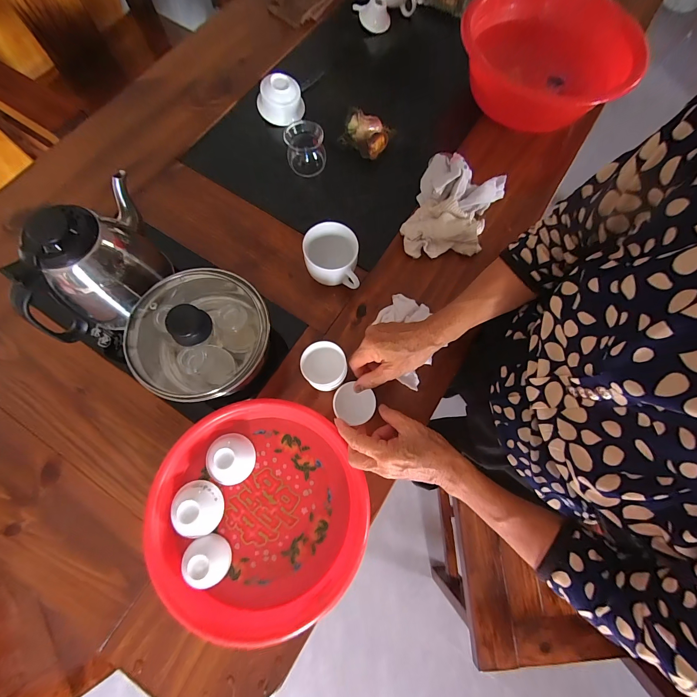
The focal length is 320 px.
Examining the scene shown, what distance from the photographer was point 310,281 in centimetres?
49.2

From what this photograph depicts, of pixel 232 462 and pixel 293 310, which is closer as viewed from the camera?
pixel 232 462

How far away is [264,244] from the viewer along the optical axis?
1.667 feet

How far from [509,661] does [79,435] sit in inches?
33.88

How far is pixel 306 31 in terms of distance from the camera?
25.69 inches

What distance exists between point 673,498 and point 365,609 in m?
1.037

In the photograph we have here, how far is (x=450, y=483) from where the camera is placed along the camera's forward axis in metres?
0.334

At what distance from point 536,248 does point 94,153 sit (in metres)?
0.695

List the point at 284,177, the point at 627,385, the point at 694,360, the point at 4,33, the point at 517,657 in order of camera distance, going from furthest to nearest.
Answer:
1. the point at 4,33
2. the point at 517,657
3. the point at 284,177
4. the point at 627,385
5. the point at 694,360

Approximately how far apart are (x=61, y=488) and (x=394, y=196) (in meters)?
0.645

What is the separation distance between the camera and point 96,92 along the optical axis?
3.458 feet

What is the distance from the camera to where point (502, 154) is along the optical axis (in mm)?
565

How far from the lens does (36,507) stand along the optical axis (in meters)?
0.395

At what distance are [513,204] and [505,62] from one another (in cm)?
29.0

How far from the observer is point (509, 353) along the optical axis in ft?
1.249

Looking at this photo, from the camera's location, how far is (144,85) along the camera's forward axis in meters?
0.602

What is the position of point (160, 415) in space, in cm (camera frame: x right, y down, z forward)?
(-25.6, 9.1, 43.4)

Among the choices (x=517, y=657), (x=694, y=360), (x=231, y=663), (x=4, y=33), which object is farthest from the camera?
(x=4, y=33)

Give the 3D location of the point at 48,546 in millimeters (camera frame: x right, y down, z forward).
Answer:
(-361, 238, 384)

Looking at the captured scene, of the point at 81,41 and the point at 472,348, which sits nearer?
the point at 472,348

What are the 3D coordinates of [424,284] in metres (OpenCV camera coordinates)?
(0.119, -0.100, 0.497)

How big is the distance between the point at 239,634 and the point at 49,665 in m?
0.623

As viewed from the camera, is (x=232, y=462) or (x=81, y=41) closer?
(x=232, y=462)
